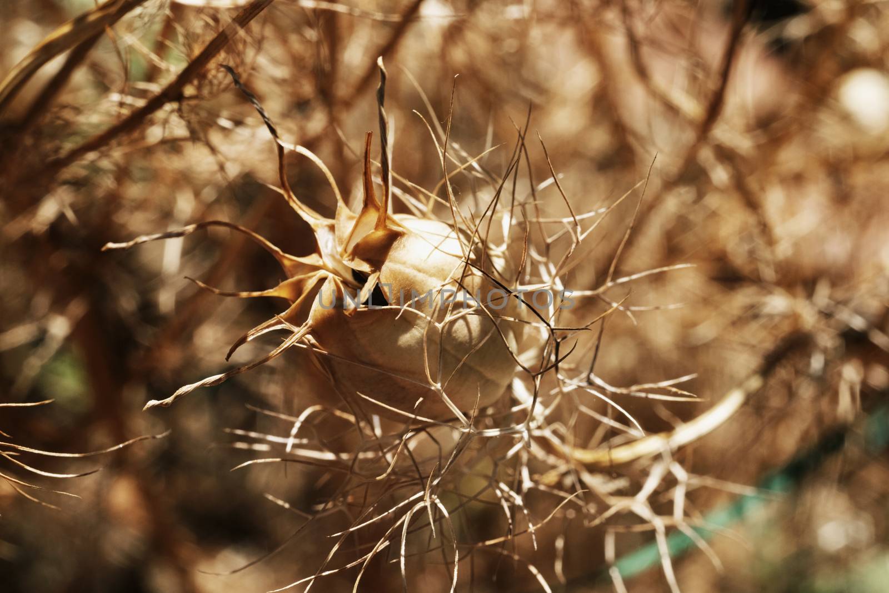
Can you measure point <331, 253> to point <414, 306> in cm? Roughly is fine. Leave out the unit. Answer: 1
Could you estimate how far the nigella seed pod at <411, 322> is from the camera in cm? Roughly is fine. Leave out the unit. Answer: 10
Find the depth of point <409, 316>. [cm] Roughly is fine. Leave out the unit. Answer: 10
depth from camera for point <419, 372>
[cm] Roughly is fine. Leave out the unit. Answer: 10
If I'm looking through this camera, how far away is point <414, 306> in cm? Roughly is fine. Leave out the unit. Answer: 10
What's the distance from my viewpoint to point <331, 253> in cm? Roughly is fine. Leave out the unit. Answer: 10
